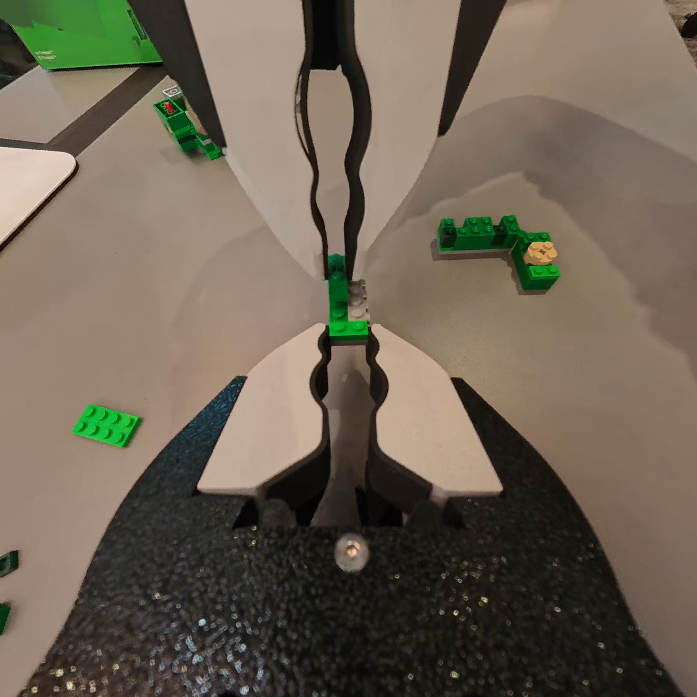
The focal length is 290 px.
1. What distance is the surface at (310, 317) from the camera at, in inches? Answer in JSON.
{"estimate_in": 7.3}
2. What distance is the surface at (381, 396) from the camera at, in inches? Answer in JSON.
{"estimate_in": 3.9}
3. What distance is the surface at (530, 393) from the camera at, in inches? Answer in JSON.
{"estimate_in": 6.1}
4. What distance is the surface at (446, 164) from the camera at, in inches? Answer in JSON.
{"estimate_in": 9.7}
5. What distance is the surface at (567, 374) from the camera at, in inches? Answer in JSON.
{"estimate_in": 6.3}
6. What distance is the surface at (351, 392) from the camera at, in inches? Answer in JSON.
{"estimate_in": 6.4}
